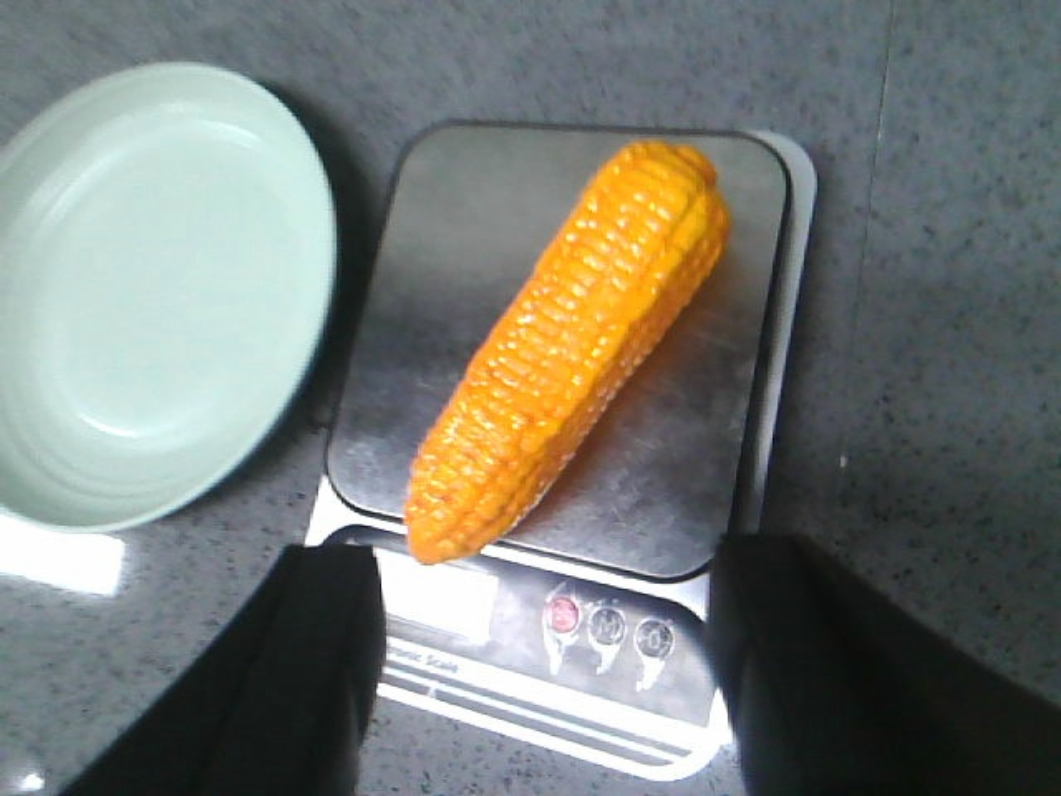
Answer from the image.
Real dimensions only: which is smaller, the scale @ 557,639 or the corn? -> the corn
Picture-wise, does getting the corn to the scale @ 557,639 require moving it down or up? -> down
